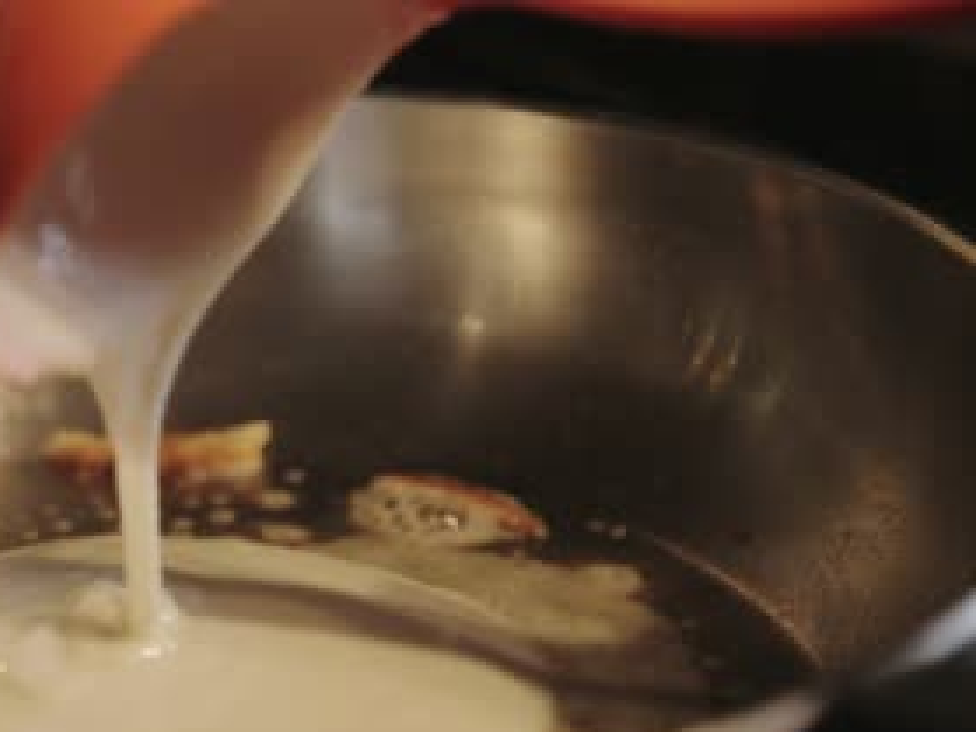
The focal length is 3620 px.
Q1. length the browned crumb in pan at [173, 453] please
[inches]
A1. roughly 1.4 in

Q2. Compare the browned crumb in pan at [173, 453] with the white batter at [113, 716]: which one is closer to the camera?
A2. the white batter

